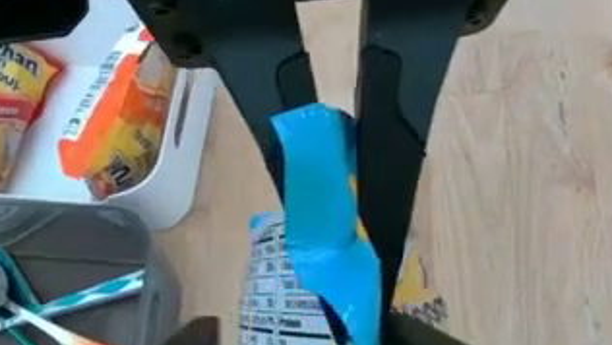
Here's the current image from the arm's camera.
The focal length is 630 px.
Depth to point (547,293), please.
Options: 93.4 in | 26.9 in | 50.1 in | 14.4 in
14.4 in
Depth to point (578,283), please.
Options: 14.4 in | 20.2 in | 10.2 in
14.4 in
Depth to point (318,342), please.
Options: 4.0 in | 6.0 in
4.0 in
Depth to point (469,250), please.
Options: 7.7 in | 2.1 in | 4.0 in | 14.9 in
14.9 in
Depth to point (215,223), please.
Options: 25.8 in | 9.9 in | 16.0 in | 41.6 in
16.0 in
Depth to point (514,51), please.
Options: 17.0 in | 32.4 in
17.0 in
